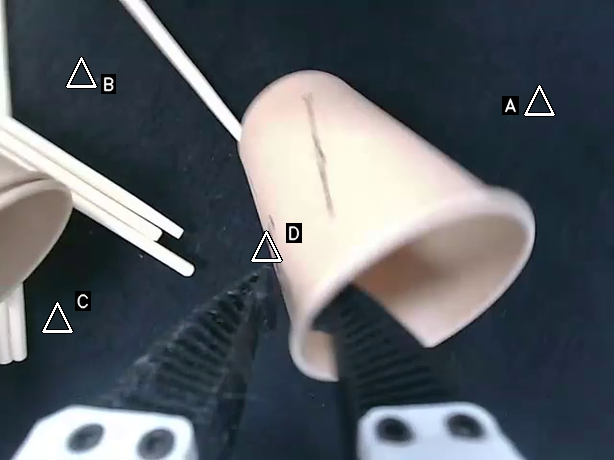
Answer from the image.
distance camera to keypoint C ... 19 cm.
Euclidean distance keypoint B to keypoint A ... 21 cm.
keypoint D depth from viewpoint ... 20 cm.
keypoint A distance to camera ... 21 cm.
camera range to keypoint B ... 18 cm.
